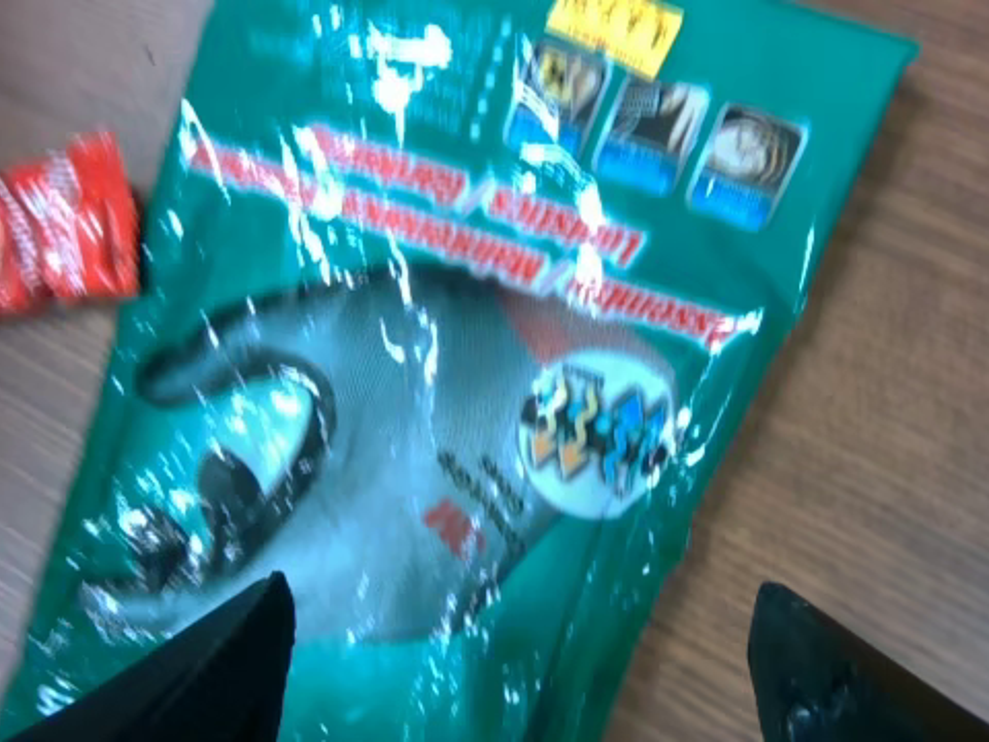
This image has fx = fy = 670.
If the gripper moved a little to the right in this view, would it get closer to the red-and-white packet near <17, 240>?

no

If the green packet near <489, 233> is pushed straight away from the red-and-white packet near <17, 240>, which way does the green packet near <489, 233> slide in the image, left or right?

right

